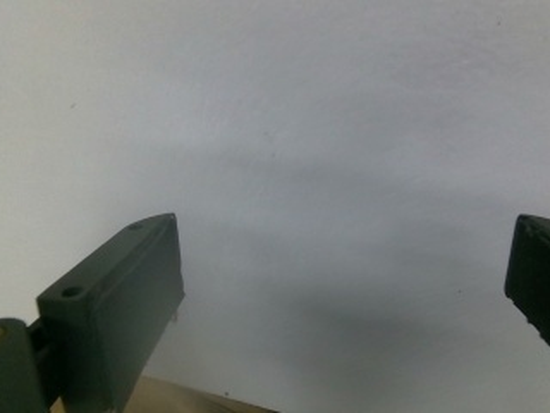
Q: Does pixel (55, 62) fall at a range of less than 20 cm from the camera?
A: Yep
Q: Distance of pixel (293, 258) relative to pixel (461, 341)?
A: About 7.7 cm
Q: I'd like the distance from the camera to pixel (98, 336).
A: About 6.4 cm
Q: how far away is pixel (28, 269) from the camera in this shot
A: About 16.1 cm
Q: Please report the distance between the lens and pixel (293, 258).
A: About 14.7 cm
